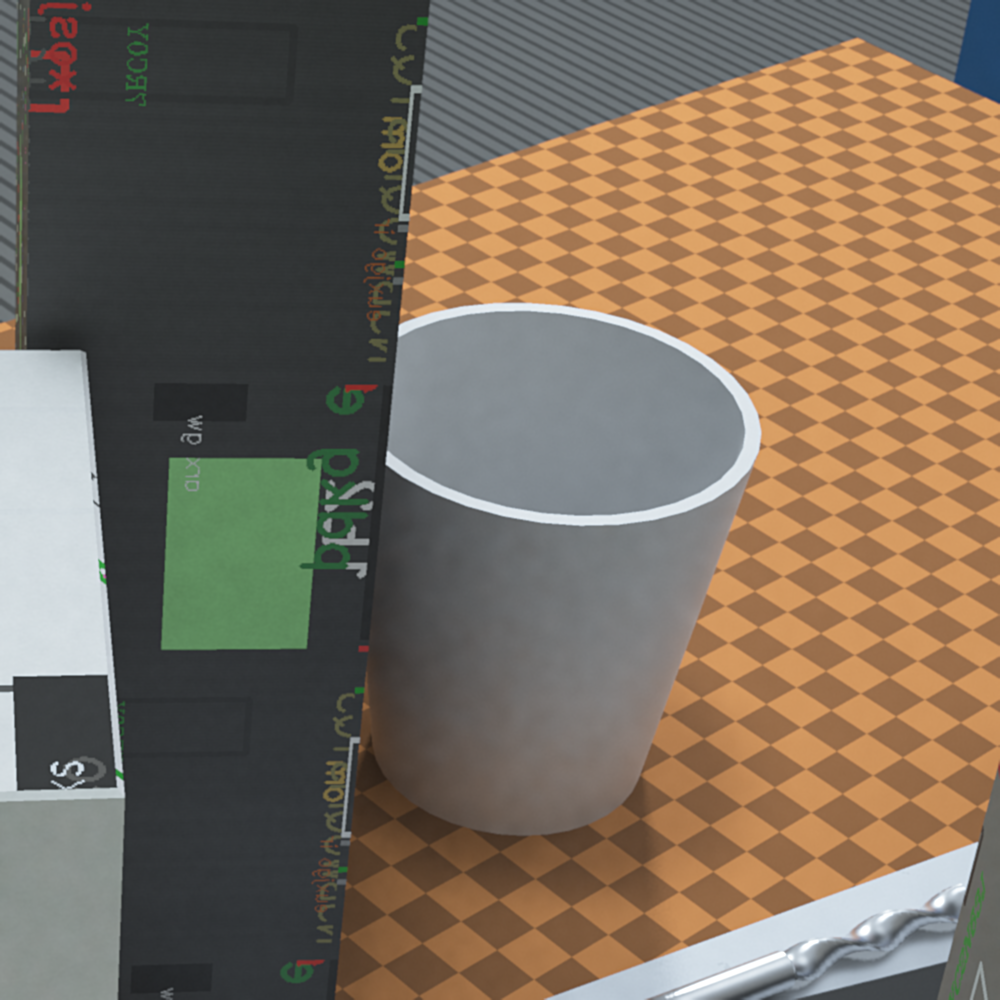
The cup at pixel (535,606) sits fifty-one centimetres from the camera.
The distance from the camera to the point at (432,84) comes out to three hundred four centimetres.
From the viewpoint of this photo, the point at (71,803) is thirty-one centimetres away.
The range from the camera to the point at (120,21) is thirty-seven centimetres.
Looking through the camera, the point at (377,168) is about thirty-eight centimetres away.
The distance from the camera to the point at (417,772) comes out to fifty-five centimetres.
